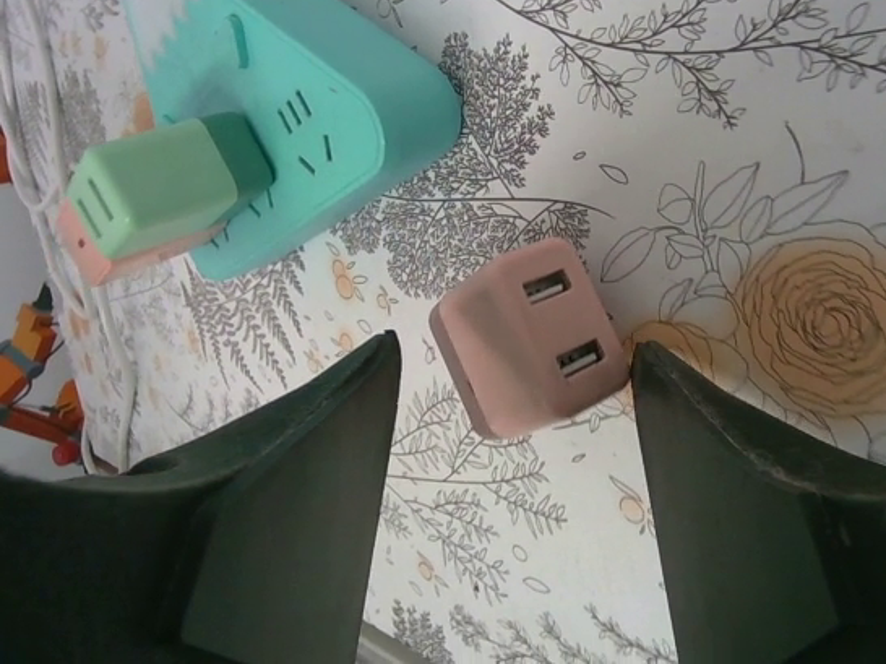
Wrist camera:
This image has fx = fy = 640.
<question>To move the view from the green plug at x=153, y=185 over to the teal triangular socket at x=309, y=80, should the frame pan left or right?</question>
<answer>right</answer>
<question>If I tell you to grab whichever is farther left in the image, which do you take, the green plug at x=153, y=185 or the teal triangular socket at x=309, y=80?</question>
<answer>the green plug</answer>
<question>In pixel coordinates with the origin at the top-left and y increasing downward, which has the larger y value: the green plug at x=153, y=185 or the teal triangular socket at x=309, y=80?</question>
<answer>the green plug</answer>
